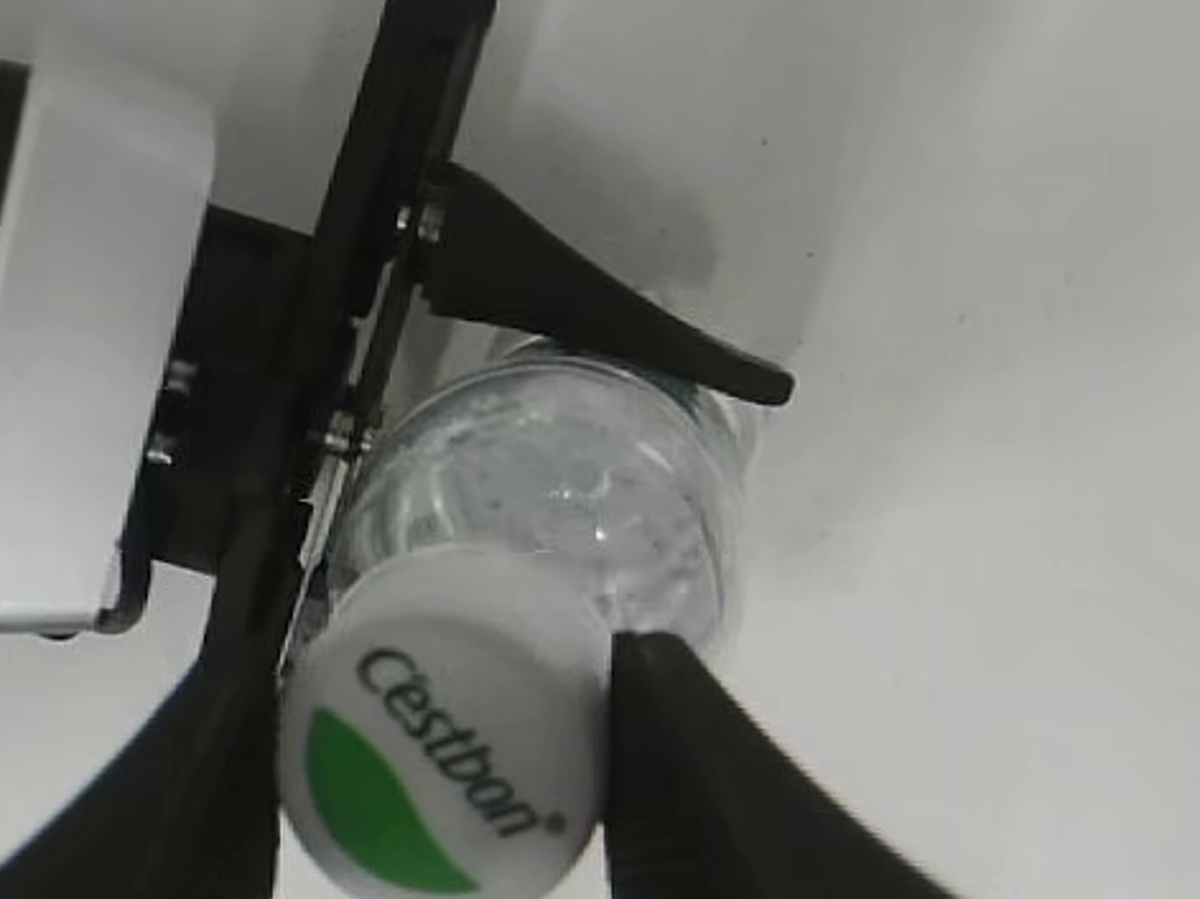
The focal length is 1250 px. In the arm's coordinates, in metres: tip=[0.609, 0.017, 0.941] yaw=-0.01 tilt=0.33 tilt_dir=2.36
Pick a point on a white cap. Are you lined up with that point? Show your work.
White cap: at (442, 767)
Spot straight below the gripper: (447, 727)
Offset right in the image ≈ 0.000 m
Offset up in the image ≈ -0.004 m
Image right, in the arm's axes = (cos(yaw), sin(yaw)) = (cos(-0.01), sin(-0.01)) = (1.000, -0.010)
Image up, in the arm's axes = (-sin(yaw), cos(yaw)) = (0.010, 1.000)
Move = offset right × image right + offset up × image up = 0.000 × (1.000, -0.010) + (-0.004) × (0.010, 1.000) = (0.000, -0.004) m
New position = tip + move = (0.609, 0.017) + (0.000, -0.004) = (0.609, 0.013) m
Length of the move = √(0.000² + (-0.004)²) = 0.004 m
Lined up (within 0.02 m)? 0.004 < 0.02, so yes
